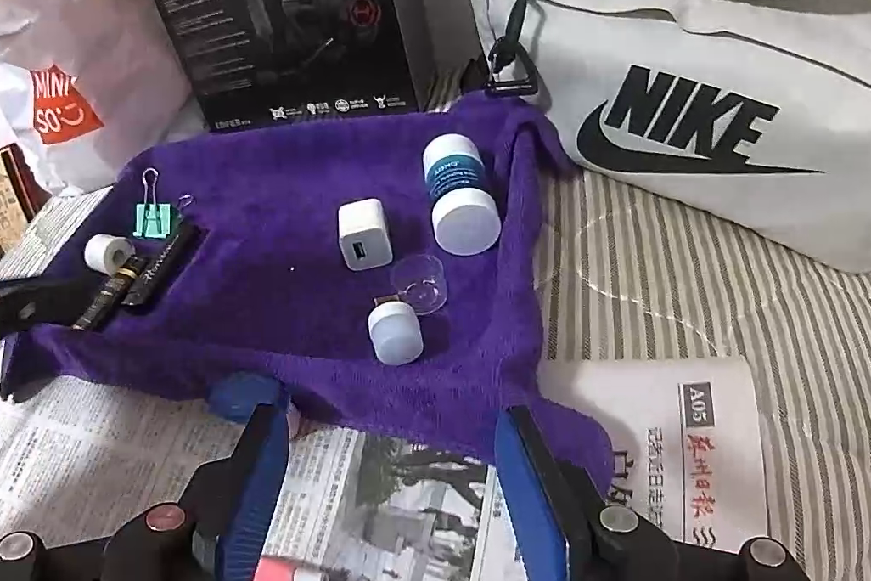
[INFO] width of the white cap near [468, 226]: 3.5 cm.
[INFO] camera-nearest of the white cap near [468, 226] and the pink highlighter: The pink highlighter.
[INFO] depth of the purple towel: 29.7 cm.
